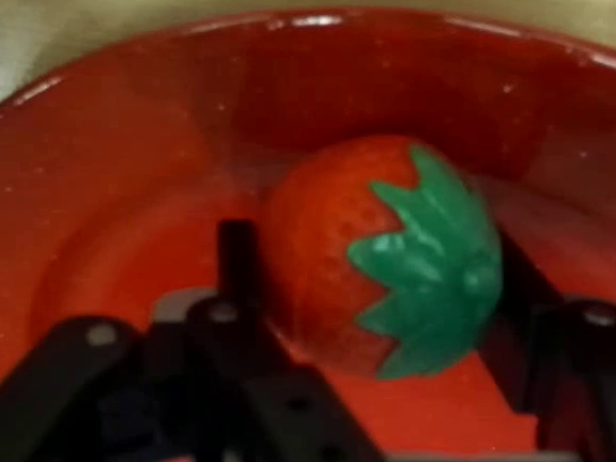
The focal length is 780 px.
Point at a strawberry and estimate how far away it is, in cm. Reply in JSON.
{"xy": [323, 262], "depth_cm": 13.1}
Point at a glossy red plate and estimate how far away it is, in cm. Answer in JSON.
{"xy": [19, 175], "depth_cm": 16.8}
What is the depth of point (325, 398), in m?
0.096
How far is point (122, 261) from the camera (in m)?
0.188
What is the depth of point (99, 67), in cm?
14.9
